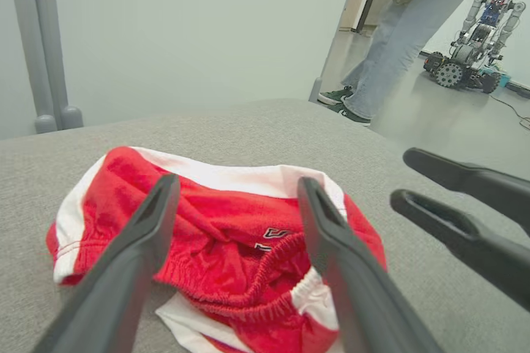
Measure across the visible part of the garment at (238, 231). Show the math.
Real span ~ 13.3 cm
Endpoints: (172, 333), (283, 164)
Apparent span = sqrt((283 - 172)**2 + (333 - 164)**2) = 202 px
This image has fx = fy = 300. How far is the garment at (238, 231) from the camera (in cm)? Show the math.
Depth = focal length * real span / apparent span = 300 * 13.3 / 202 = 19.8 cm
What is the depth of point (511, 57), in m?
2.470
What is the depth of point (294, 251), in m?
0.174
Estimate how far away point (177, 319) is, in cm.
17.7
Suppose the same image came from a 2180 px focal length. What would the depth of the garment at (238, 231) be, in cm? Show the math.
Depth = focal length * real span / apparent span = 2180 * 13.3 / 202 = 143.5 cm
